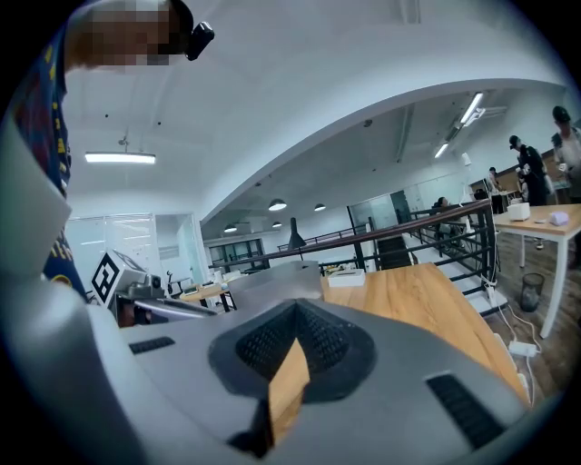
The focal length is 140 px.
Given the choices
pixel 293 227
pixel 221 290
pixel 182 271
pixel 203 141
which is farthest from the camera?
pixel 182 271

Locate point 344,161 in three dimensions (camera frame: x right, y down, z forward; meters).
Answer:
(1.622, -2.375, 4.207)

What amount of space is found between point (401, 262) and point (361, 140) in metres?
4.092

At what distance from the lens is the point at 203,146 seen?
2.274 meters

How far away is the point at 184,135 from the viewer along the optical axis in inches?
72.57

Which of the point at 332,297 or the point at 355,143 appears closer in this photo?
the point at 332,297

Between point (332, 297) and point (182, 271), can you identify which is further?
point (182, 271)

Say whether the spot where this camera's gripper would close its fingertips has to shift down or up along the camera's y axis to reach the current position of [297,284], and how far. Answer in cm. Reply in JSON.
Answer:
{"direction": "down", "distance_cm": 13.8}

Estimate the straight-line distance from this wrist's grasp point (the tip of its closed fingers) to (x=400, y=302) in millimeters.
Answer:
565

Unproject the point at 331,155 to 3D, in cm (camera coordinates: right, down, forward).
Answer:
(108.5, -233.3, 384.6)

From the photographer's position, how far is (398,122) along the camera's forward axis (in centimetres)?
251.2

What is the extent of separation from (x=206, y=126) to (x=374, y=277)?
3.256m

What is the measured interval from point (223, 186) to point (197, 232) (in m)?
1.493

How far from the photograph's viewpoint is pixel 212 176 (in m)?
2.577

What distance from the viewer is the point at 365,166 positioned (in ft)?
15.413

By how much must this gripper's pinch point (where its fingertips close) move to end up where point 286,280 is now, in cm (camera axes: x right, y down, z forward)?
(-2.8, 11.3, 33.9)

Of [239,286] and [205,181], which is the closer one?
[239,286]

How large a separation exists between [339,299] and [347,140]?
4.045 meters

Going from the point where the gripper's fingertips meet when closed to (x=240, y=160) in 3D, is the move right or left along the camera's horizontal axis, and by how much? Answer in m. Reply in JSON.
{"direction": "left", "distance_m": 0.916}

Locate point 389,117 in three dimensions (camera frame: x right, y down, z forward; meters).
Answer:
(2.304, -2.811, 2.392)

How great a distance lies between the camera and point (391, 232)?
1.029 metres

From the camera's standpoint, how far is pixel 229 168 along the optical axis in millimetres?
2178

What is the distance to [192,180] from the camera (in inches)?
115.17

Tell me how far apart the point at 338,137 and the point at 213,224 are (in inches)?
209.57

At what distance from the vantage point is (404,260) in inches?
153.65

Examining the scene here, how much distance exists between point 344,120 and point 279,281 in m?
1.551

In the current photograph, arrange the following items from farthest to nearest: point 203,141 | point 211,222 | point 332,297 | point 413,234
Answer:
point 211,222, point 413,234, point 203,141, point 332,297
